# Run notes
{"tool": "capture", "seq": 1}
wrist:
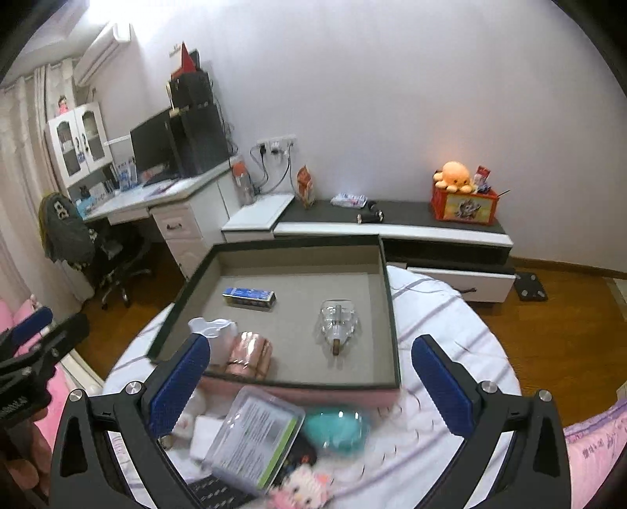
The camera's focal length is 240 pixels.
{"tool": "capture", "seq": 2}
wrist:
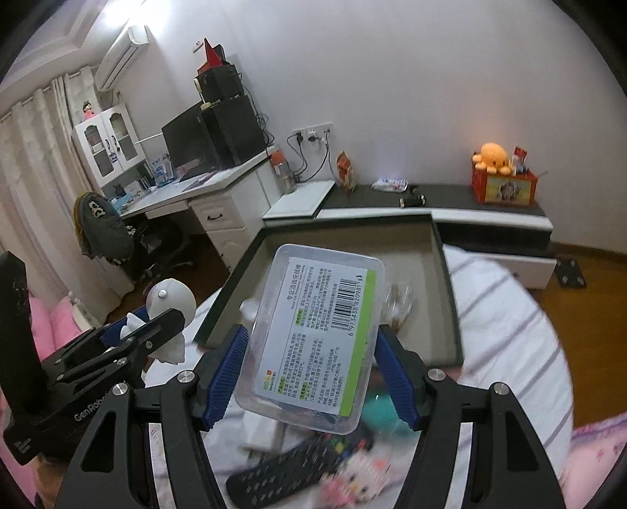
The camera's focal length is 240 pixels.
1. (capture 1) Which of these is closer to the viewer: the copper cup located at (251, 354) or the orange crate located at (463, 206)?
The copper cup.
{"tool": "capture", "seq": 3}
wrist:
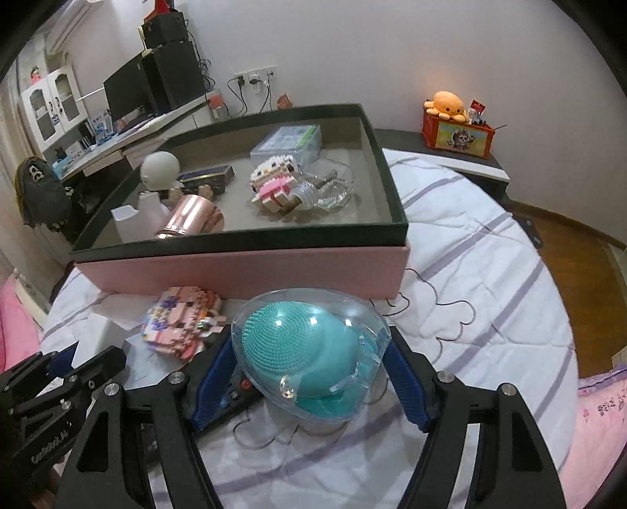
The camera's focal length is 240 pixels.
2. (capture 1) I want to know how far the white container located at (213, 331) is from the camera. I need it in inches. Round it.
10 inches.
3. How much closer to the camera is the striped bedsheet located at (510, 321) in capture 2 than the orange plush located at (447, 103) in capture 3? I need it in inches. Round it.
20 inches.
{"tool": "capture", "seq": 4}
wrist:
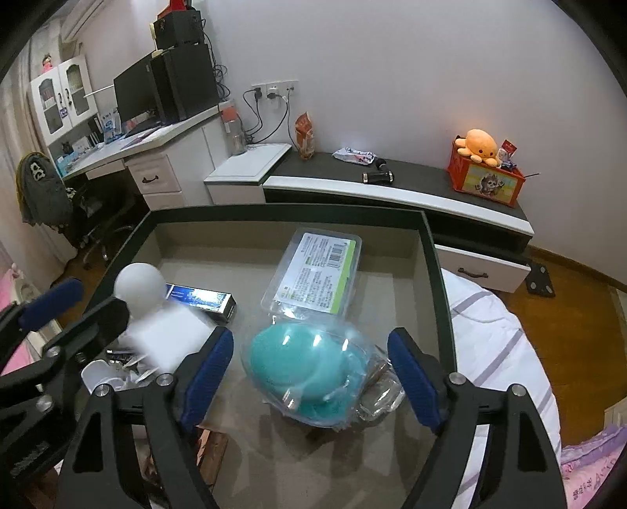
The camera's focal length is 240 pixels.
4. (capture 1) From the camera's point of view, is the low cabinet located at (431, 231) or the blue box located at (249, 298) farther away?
The low cabinet.
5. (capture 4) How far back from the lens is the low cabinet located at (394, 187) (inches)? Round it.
34 inches.
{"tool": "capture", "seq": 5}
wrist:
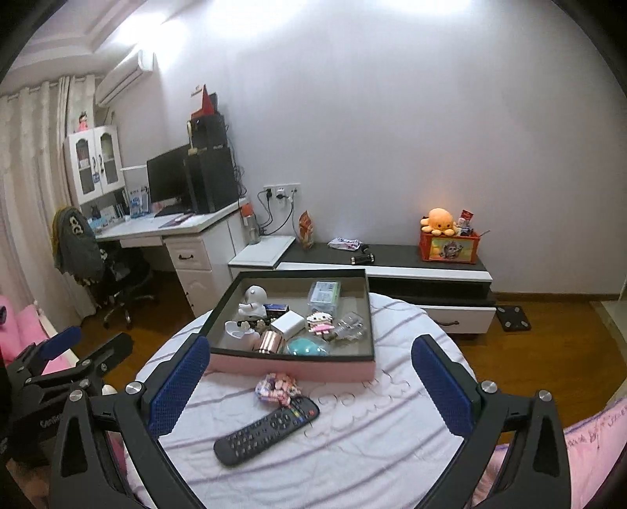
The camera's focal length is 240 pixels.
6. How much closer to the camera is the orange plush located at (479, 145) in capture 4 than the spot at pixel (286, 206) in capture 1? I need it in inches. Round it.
25 inches.
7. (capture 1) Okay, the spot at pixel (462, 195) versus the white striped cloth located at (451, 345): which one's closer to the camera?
The white striped cloth located at (451, 345).
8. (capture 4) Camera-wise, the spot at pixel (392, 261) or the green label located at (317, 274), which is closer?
The green label located at (317, 274).
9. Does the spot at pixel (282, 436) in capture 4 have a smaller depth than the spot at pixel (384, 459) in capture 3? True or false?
False.
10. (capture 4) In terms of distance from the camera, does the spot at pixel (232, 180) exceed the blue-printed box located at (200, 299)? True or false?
True.
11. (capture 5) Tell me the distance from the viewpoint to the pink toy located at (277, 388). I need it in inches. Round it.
12 inches.
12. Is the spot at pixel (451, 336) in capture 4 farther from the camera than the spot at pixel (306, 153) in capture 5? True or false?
False.
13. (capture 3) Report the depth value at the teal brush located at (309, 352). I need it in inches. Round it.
4 inches.
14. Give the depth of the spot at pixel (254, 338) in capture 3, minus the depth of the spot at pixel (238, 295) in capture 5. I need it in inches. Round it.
-17 inches.
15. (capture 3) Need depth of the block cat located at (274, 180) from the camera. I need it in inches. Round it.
8 inches.
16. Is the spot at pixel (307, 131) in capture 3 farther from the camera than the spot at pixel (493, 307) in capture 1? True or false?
False.
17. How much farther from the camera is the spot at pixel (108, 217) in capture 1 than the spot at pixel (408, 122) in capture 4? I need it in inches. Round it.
12 inches.
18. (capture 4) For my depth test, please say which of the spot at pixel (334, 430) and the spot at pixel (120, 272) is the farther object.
The spot at pixel (120, 272).
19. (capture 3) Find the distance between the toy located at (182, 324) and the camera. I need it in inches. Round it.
5 inches.
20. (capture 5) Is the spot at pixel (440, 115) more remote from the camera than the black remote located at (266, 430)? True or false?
True.
